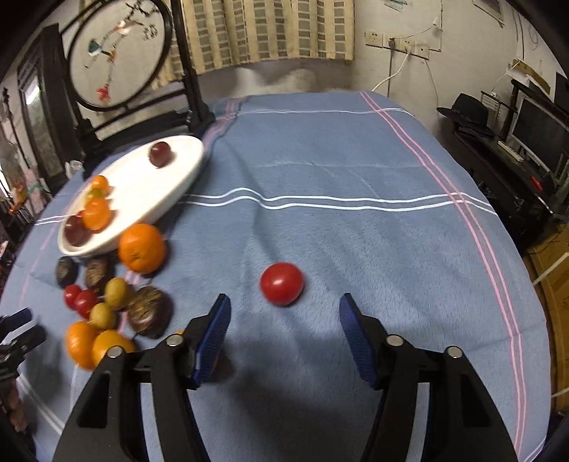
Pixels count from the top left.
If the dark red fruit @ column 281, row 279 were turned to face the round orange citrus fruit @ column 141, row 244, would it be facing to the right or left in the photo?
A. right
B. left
B
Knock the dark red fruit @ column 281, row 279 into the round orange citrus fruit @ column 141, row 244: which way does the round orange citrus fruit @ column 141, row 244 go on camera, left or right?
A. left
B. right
A
